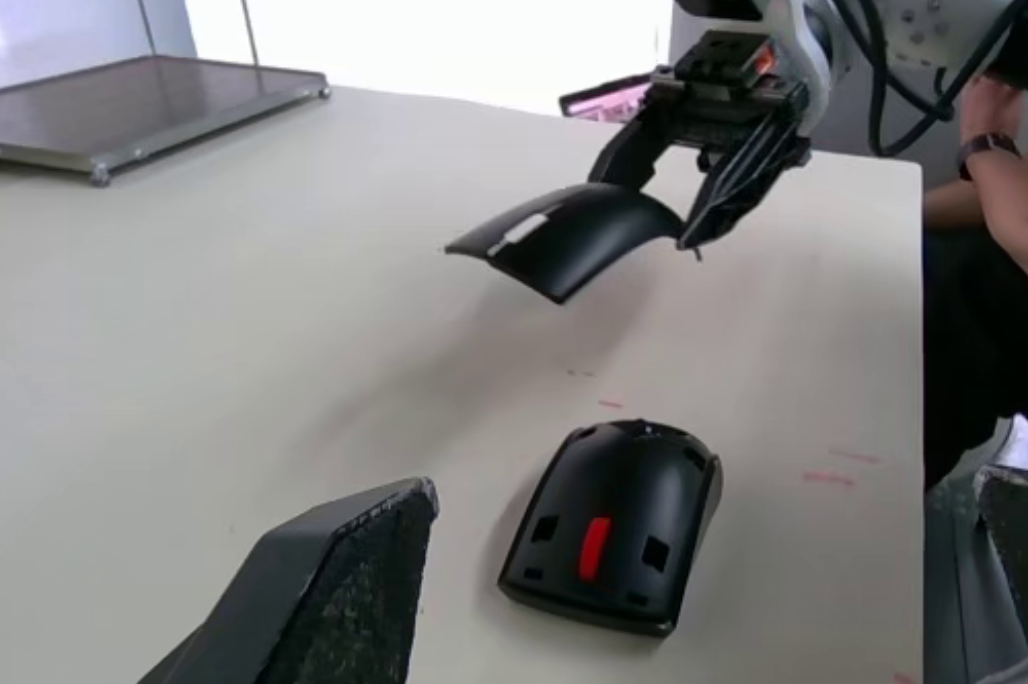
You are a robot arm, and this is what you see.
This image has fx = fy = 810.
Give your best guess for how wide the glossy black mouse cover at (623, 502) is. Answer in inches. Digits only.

2.2

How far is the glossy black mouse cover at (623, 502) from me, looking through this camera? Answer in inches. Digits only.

10.2

